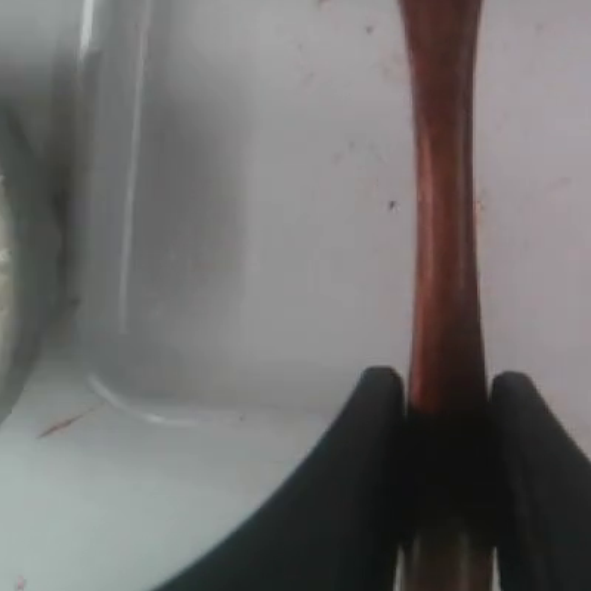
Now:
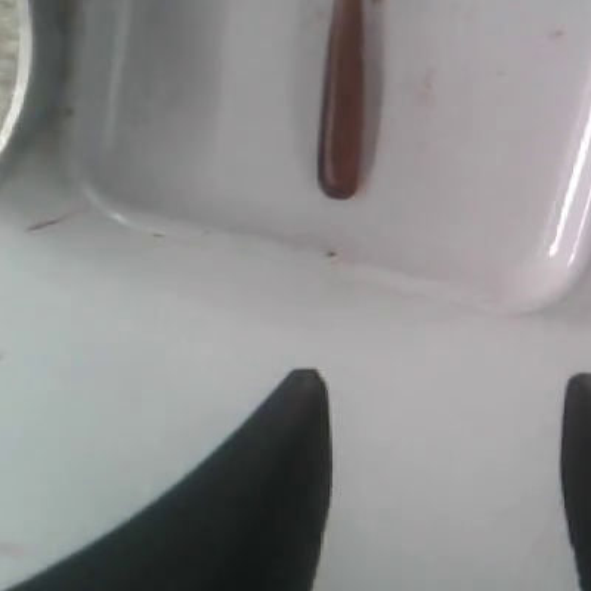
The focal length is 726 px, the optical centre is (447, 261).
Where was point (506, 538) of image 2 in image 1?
out of view
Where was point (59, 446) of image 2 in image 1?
out of view
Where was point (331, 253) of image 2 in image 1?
hidden
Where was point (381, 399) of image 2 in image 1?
hidden
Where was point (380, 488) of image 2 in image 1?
out of view
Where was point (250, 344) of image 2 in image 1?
hidden
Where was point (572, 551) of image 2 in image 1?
on the gripper
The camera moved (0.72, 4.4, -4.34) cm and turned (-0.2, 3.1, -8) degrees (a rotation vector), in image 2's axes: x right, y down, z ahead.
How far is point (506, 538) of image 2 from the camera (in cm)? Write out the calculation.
In image 1: out of view, so can't triangulate
Depth ≈ 30.6 cm
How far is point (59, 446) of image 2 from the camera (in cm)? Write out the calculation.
In image 1: out of view, so can't triangulate
Depth ≈ 29.1 cm
